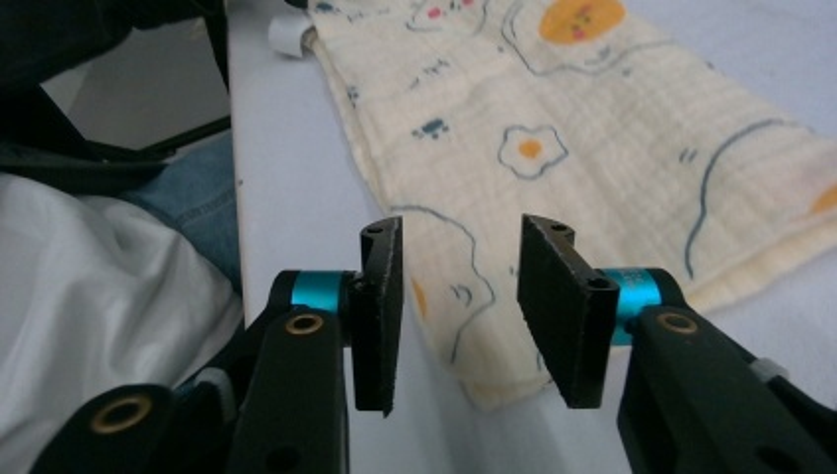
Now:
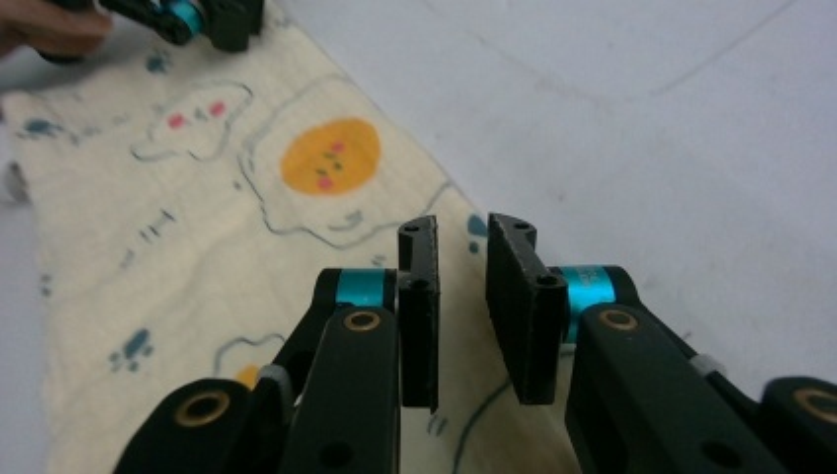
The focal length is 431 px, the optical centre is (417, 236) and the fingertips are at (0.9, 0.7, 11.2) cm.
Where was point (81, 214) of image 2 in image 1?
[368, 59]
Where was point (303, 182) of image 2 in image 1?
[560, 37]
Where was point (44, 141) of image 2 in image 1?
[331, 15]
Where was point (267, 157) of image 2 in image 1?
[525, 27]
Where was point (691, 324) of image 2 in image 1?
out of view
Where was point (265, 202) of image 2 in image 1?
[526, 57]
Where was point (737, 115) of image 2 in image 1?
out of view
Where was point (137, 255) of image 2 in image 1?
[422, 81]
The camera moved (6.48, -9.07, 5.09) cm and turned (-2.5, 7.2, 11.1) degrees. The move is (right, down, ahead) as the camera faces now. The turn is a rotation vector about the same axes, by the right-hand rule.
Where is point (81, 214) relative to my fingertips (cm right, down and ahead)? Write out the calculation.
Match in image 1: (368, 59)
Lens distortion: small
Corrected for the turn = (368, 59) rotated by (2.5, -7.2, -11.1) degrees = (274, 50)
Disparity in x = 274 - 81 = 193 px
Pixels from centre = 274 - 417 = -143 px
Depth = (focal length * move right - pixels from centre * move ahead) / disparity = (431 * 6.48 - (-143) * 5.09) / 193 = (2792.88 - (-727.87)) / 193 = 3520.75 / 193 = 18.2 cm
Right of the camera ≈ -14.4 cm
Down from the camera ≈ -0.9 cm
Offset = (right, down, depth) - fingertips = (-14.4, -0.9, 18.2) - (0.9, 0.7, 11.2) = (-15.3, -1.6, 7.0) cm
Would the fingertips close on that exact spot? no
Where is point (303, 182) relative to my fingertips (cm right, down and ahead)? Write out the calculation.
Match in image 1: (560, 37)
Lens distortion: small
Corrected for the turn = (560, 37) rotated by (2.5, -7.2, -11.1) degrees = (463, 1)
Disparity in y = 1 - 182 = -181 px
Pixels from centre = 1 - 236 = -235 px
Depth = (focal length * move down - pixels from centre * move ahead) / disparity = (431 * (-9.07) - (-235) * 5.09) / (-181) = (-3909.17 - (-1196.15)) / (-181) = -2713.02 / (-181) = 15.0 cm
Right of the camera = (x - centre x) * depth / focal length = (303 - 417) * 15.0 / 431 = -4.0 cm
Down from the camera = (y - centre y) * depth / focal length = (182 - 236) * 15.0 / 431 = -1.9 cm
Offset = (right, down, depth) - fingertips = (-4.0, -1.9, 15.0) - (0.9, 0.7, 11.2) = (-4.9, -2.6, 3.8) cm
Would the fingertips close on that exact spot? no
